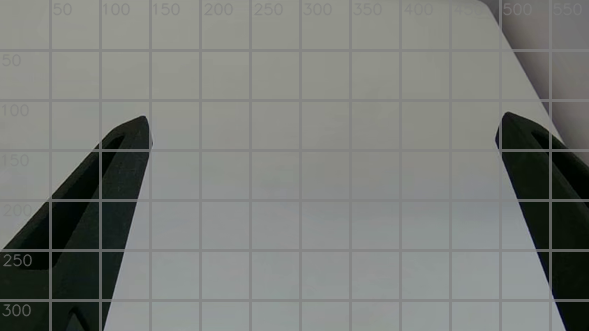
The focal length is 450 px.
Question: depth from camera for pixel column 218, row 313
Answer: It's 313 millimeters away.

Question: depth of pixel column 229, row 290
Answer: It's roughly 326 millimeters from the lens.

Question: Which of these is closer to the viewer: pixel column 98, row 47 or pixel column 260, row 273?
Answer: Pixel column 260, row 273 is closer.

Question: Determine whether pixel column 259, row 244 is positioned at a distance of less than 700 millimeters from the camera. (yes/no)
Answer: yes

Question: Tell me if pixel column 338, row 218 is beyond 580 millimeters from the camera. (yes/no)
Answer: no

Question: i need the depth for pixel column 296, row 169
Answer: Looks like 416 millimeters.

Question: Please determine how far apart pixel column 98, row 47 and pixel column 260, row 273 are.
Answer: 351 millimeters or so.

